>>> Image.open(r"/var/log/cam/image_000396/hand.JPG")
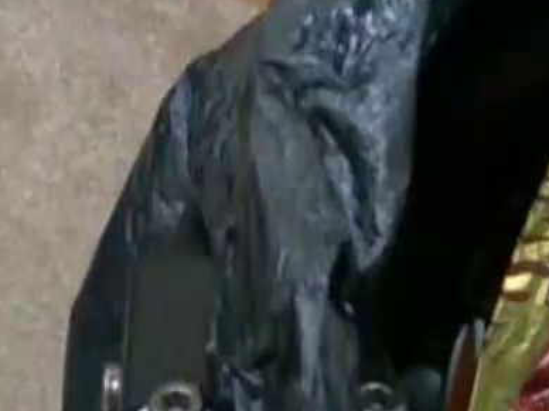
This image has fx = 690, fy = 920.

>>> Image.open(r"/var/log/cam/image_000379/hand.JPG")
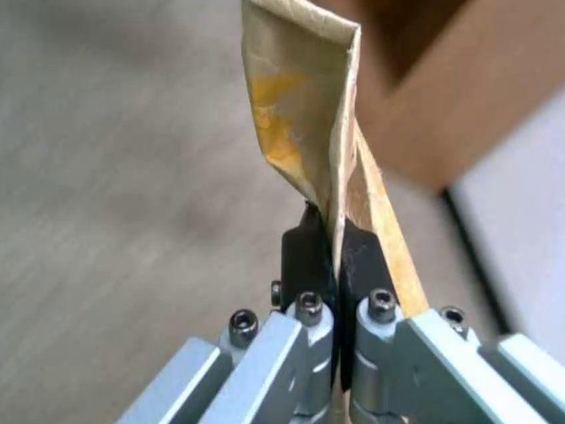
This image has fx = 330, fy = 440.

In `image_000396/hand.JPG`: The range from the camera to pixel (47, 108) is 0.566 metres.
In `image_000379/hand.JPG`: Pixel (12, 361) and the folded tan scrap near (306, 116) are 0.215 metres apart.
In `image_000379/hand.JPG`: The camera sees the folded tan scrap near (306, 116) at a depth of 0.132 metres.
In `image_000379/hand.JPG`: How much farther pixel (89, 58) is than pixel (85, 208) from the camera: 0.068 metres.
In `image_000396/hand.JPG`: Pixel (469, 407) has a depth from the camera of 0.207 metres.
